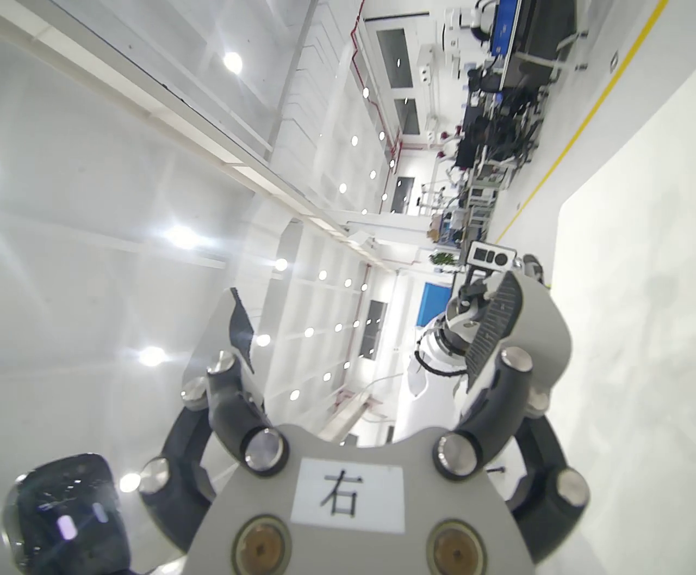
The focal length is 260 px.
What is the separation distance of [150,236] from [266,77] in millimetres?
3351

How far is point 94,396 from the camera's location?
9.744 feet

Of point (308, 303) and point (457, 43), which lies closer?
point (457, 43)

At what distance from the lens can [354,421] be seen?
666.5cm

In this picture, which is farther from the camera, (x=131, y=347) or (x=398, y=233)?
(x=398, y=233)

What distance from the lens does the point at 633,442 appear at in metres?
0.282

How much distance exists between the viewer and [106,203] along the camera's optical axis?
9.165ft

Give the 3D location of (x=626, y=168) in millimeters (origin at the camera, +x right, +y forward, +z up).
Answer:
(412, 378, 161)

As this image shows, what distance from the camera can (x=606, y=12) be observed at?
6.146 feet

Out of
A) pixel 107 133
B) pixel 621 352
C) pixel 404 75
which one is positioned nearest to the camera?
pixel 621 352

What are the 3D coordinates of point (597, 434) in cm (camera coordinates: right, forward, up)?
(35.0, 35.6, -23.6)

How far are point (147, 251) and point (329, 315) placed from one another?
4284 mm

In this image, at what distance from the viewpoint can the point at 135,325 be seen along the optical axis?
3.291 m

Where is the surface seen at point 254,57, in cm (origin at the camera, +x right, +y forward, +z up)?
(-171.9, 410.5, 358.2)

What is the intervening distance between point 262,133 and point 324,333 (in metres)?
4.642

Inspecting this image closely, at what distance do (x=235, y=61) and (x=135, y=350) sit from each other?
451.8cm

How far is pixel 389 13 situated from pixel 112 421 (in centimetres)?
908.1

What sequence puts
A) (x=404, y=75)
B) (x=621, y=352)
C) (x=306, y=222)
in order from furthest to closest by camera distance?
(x=404, y=75)
(x=306, y=222)
(x=621, y=352)

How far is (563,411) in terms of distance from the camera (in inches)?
18.45

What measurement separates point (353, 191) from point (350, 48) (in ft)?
10.161

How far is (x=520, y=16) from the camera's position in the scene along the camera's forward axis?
7.199ft

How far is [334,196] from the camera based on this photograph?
20.353 ft

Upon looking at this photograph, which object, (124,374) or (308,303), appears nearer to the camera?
(124,374)
